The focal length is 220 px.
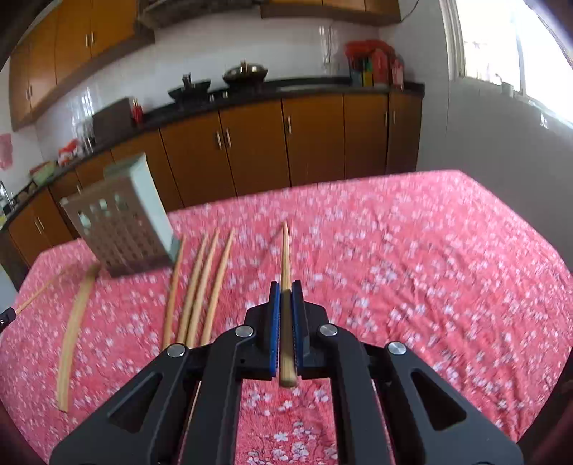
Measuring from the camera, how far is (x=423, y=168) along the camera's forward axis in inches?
63.16

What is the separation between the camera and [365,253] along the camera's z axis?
0.263 m

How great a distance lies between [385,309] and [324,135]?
139.2 centimetres

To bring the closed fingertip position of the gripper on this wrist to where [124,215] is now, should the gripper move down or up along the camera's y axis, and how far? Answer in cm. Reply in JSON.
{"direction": "up", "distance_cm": 5.7}

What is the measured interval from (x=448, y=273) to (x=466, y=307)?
0.054m

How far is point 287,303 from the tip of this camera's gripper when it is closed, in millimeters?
15

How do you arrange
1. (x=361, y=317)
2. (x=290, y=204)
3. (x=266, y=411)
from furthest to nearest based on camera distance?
(x=290, y=204) > (x=361, y=317) > (x=266, y=411)

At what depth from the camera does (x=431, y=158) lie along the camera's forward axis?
1477mm

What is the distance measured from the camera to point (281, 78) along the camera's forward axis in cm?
153.8

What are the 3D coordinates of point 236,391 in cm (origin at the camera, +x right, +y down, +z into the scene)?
(-1.5, 4.9, 5.4)

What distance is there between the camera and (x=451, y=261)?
228 millimetres

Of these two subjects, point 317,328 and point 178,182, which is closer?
point 317,328

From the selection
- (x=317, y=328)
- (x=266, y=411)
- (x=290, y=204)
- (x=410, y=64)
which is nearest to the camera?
(x=317, y=328)

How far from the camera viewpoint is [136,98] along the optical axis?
1280 mm

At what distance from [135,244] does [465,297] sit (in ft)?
1.345

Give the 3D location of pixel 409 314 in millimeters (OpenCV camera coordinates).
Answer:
(123, 82, 185)

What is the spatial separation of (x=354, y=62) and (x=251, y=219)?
193.8 cm

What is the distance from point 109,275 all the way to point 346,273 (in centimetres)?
35.4

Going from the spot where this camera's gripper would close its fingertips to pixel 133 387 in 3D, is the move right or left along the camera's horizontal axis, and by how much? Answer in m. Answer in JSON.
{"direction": "left", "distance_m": 0.049}

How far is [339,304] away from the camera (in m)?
0.210

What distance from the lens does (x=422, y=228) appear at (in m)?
0.288

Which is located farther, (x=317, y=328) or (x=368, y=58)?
(x=368, y=58)

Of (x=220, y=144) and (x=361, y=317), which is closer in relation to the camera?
(x=361, y=317)

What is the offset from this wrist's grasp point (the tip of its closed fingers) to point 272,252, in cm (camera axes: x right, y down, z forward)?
(-1.8, -1.1, 15.2)

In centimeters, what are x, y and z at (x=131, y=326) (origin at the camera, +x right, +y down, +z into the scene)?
(-18.3, 11.1, 19.7)

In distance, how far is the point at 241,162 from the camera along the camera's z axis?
4.441 feet

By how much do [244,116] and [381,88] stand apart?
1001 millimetres
